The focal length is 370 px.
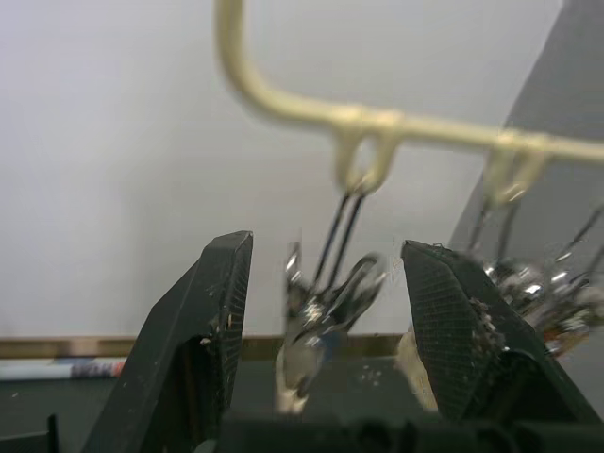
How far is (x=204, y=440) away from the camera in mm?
65

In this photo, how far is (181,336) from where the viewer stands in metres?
0.063

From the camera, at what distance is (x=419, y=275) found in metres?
0.093

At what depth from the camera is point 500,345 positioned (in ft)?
0.205

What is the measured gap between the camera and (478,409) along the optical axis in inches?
2.60

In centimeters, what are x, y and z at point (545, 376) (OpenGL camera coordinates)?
(4.1, -2.5, -5.9)

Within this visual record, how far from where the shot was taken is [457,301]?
0.074 meters

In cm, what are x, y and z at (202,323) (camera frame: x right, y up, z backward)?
(-1.7, -1.7, -6.5)

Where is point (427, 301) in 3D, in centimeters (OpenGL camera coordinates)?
(3.1, -1.8, -8.8)

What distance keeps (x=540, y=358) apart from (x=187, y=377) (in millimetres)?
60

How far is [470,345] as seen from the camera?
0.223ft

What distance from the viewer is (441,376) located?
0.078 metres

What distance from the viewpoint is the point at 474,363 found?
0.067 m
